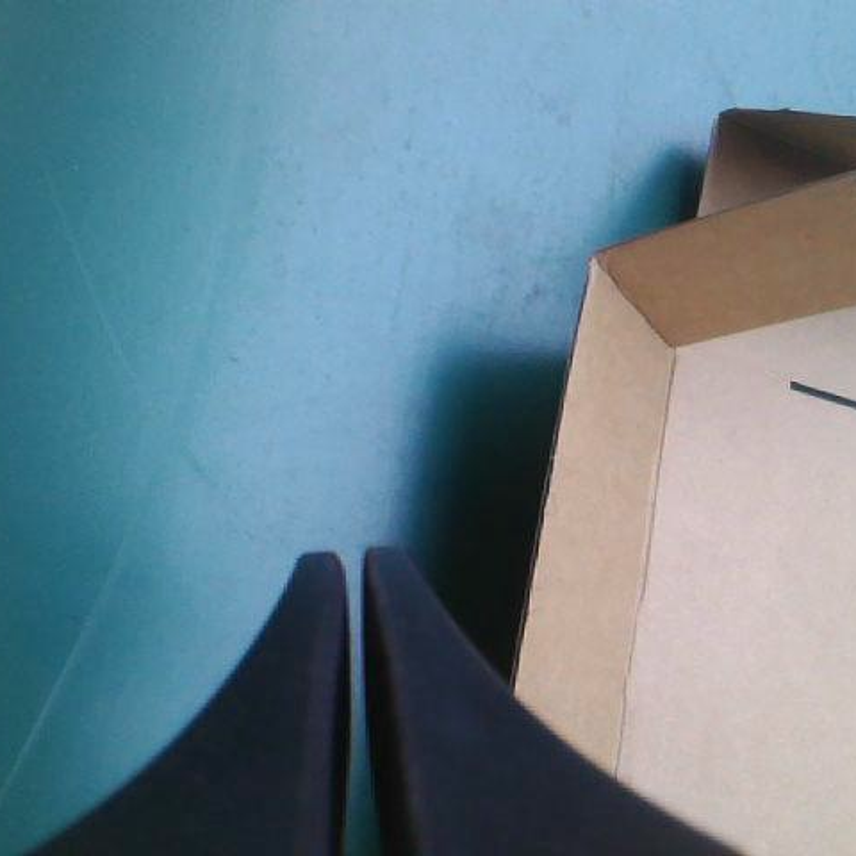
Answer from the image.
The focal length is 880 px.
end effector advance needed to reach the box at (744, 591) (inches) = 8
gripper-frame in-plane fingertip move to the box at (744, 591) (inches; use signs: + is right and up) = (7, -5)
